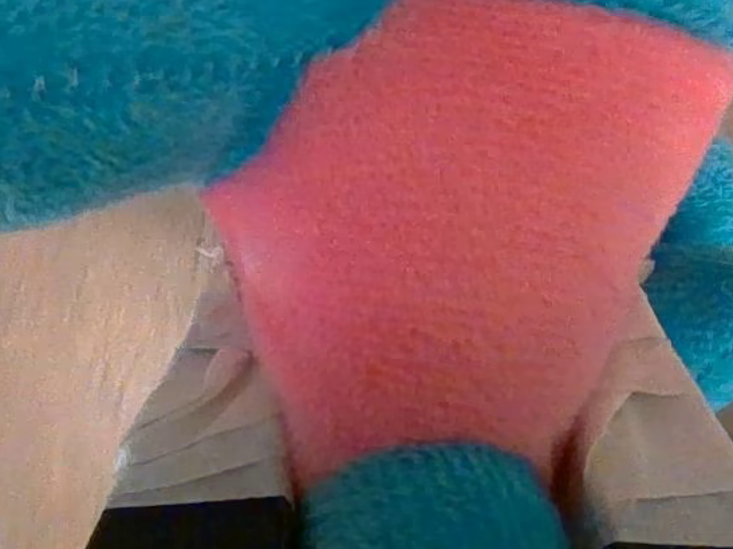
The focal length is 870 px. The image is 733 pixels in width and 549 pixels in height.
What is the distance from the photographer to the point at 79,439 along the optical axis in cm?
53.4

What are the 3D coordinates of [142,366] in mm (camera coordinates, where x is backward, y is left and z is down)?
(-510, 132, 54)

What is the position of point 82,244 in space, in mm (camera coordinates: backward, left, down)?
(-481, 159, -17)

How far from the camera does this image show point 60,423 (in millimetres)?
528

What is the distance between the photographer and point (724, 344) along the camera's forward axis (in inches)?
5.02

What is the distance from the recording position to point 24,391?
20.26 inches

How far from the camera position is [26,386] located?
1.684 feet

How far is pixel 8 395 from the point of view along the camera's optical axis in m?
0.515

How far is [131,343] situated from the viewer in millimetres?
512

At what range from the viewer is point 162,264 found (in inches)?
19.41

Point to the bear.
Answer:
[461,228]
